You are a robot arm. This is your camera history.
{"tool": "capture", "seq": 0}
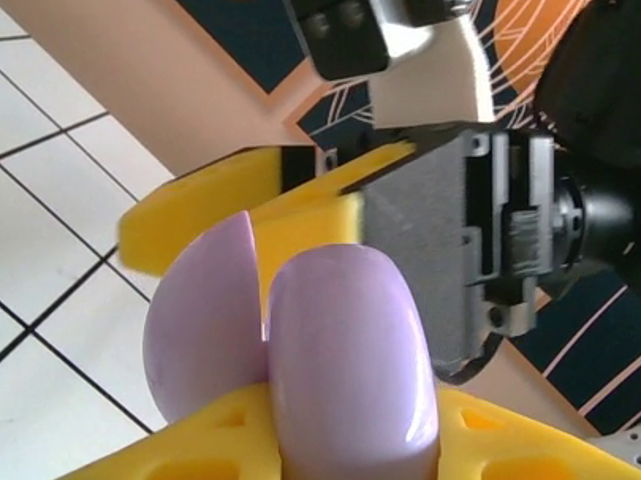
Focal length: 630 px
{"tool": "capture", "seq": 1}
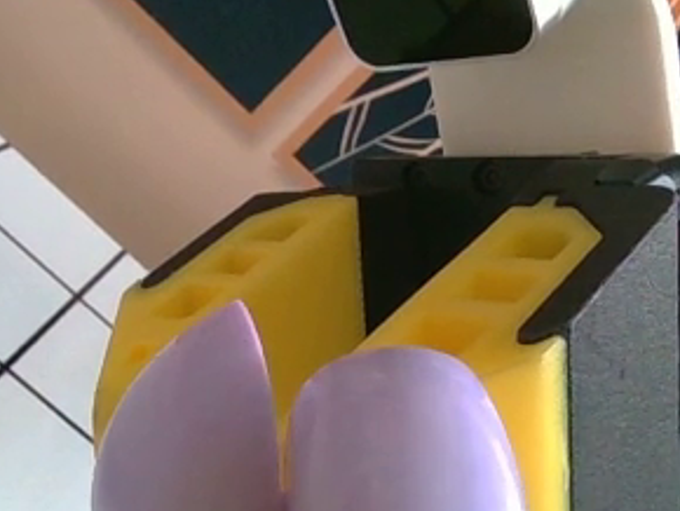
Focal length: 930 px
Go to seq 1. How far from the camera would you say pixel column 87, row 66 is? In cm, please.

67.8 centimeters from the camera.

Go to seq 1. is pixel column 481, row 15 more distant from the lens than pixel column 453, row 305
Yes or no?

yes

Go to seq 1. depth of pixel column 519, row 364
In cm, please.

It's about 10.4 centimeters away.

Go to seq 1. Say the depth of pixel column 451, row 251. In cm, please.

I'd say 17.5 centimeters.

